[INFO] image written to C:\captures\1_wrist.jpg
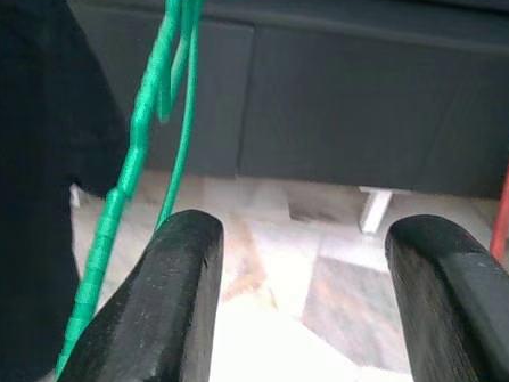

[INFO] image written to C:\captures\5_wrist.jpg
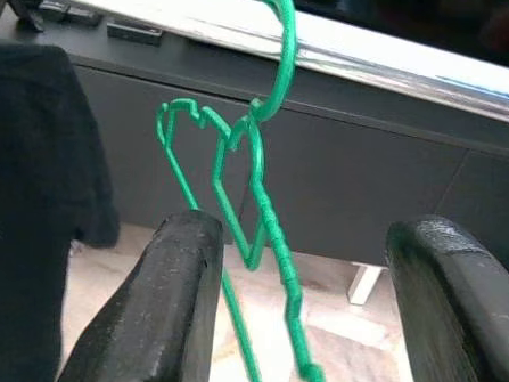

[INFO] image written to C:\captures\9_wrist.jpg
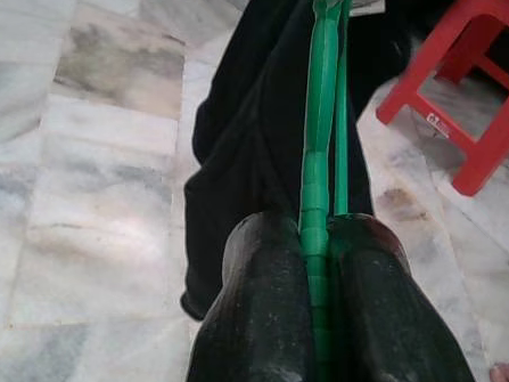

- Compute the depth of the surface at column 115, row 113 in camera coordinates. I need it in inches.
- 45.1 inches.
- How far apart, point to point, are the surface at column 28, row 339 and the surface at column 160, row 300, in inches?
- 9.2 inches.
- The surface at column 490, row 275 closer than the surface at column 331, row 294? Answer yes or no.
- No.
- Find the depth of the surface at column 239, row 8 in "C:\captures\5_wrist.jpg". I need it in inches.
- 7.5 inches.
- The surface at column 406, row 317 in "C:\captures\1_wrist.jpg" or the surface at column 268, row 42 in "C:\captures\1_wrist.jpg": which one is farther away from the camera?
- The surface at column 268, row 42 in "C:\captures\1_wrist.jpg".
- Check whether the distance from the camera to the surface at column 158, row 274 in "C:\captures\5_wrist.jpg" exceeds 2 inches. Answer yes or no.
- Yes.
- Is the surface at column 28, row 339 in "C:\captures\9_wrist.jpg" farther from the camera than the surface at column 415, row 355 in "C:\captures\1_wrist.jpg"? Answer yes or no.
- Yes.
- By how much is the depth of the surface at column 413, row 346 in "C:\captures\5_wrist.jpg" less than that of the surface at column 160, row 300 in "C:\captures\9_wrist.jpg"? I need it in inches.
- 32.0 inches.
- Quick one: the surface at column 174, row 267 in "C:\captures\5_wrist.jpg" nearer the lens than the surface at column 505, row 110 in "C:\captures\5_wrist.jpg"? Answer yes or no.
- Yes.
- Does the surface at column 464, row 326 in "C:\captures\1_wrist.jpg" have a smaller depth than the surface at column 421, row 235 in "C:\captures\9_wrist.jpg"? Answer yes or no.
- Yes.
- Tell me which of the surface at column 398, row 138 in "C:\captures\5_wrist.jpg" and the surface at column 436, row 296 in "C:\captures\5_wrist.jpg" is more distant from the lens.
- The surface at column 398, row 138 in "C:\captures\5_wrist.jpg".
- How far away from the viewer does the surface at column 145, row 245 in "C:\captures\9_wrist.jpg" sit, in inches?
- 37.6 inches.
